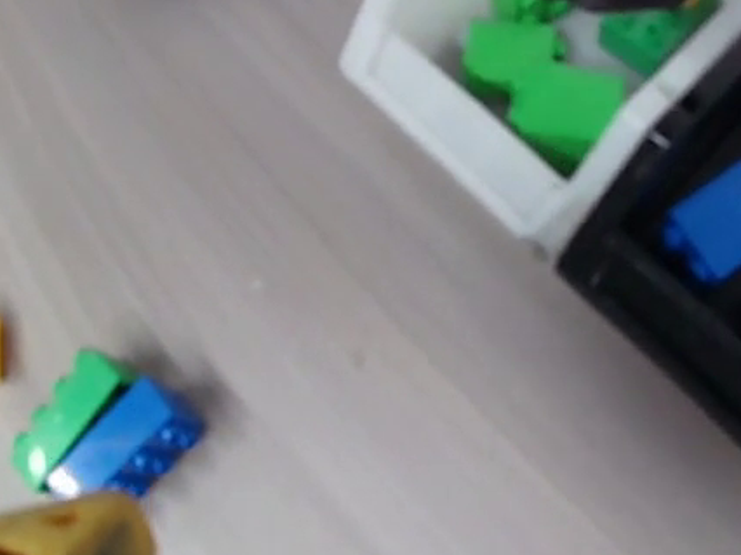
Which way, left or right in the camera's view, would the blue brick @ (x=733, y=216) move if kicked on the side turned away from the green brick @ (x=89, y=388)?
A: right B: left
B: left
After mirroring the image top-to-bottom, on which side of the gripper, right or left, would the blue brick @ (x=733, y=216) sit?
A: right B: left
A: right
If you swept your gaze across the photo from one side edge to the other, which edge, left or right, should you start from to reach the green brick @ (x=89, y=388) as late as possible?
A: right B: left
A: right
